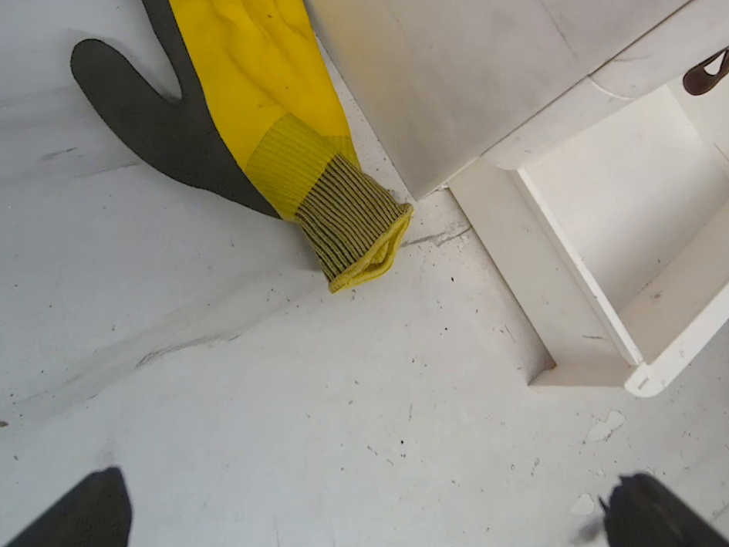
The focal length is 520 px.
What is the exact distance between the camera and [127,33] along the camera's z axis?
0.286 m

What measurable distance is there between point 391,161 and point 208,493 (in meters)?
0.199

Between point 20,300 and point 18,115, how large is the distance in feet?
0.293

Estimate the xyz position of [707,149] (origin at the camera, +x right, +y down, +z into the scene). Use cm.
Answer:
(29.1, -10.0, 42.4)

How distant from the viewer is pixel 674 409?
36.6 cm

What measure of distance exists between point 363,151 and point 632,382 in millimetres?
192

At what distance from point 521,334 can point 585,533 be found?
113 millimetres

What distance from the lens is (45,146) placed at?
0.868 ft

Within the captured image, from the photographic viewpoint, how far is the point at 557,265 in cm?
28.2

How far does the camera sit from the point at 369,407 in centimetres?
29.7

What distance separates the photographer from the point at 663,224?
1.296 feet

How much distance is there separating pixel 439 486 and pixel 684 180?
30.4 cm

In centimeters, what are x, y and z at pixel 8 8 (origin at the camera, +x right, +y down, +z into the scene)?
(-19.1, -13.4, 26.9)

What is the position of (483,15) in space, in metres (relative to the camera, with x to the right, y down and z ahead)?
(0.050, -0.103, 0.208)

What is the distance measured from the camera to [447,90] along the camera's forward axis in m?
0.251

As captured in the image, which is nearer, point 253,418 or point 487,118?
point 487,118

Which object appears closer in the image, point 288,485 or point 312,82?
point 288,485

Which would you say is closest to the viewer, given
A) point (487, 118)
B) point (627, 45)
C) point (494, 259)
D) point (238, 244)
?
point (627, 45)

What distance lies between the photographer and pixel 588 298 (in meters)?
0.274

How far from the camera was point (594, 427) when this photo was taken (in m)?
0.342

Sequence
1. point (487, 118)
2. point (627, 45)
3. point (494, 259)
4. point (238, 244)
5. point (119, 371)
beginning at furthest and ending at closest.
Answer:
1. point (494, 259)
2. point (238, 244)
3. point (119, 371)
4. point (487, 118)
5. point (627, 45)

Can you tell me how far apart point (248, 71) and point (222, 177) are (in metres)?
0.058
